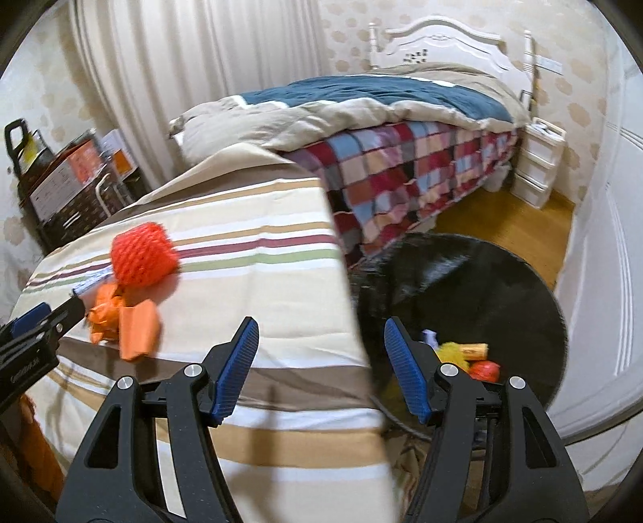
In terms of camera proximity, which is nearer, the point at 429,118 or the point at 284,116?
the point at 284,116

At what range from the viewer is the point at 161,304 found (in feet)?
0.617

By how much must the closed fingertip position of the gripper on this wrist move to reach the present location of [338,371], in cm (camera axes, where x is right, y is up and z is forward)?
(0.9, -2.9, 0.6)

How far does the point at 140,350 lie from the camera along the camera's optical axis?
0.440 ft

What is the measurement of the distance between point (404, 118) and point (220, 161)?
19.44 inches

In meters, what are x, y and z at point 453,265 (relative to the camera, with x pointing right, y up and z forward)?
(0.181, -0.008, 0.309)

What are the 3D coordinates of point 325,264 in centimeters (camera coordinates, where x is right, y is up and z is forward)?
(0.2, -0.4, 20.0)

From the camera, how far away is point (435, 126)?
24.19 inches

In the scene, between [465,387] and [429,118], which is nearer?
[465,387]

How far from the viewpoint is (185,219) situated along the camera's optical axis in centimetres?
28.8

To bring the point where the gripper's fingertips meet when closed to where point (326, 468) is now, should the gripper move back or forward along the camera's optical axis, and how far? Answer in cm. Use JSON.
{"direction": "back", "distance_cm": 3.5}

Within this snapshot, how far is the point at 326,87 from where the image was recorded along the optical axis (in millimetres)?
1081

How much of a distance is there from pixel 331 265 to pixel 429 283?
0.593 ft

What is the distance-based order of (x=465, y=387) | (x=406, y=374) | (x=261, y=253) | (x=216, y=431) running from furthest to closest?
(x=261, y=253) > (x=216, y=431) > (x=406, y=374) > (x=465, y=387)

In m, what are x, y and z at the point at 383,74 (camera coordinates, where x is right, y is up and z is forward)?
(0.512, 1.549, 1.609)

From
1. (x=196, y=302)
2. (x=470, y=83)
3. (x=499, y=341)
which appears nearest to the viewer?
(x=196, y=302)

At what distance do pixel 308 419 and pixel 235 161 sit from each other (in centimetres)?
32.9

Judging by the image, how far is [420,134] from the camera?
593 millimetres

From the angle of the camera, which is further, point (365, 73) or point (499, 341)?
point (365, 73)

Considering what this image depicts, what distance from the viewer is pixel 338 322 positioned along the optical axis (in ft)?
0.528

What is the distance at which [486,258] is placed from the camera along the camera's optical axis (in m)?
0.290

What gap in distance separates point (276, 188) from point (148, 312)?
0.210 metres

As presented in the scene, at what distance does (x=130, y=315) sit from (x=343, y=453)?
0.602 feet

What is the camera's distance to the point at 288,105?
0.584 meters

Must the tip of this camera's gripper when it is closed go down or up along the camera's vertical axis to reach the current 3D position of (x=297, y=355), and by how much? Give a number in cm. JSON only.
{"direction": "down", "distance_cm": 2.3}

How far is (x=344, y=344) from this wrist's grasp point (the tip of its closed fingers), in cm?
2.8

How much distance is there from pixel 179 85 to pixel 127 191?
0.869 meters
